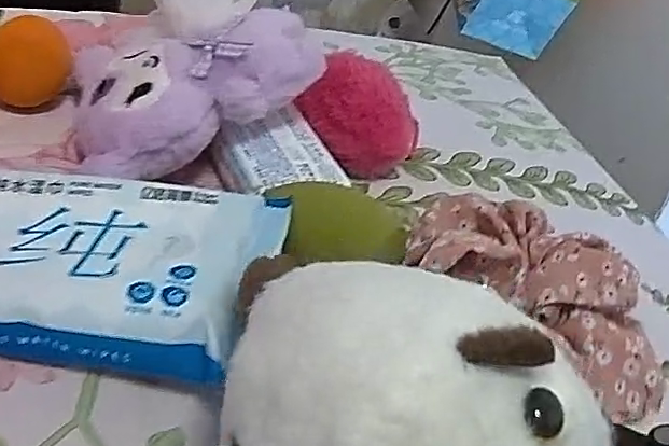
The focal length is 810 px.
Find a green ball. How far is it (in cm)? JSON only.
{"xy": [336, 223], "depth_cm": 27.6}
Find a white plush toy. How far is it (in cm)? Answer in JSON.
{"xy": [419, 442], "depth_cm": 12.5}
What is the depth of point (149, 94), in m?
0.291
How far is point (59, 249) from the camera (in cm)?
23.1
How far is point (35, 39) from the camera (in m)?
0.309
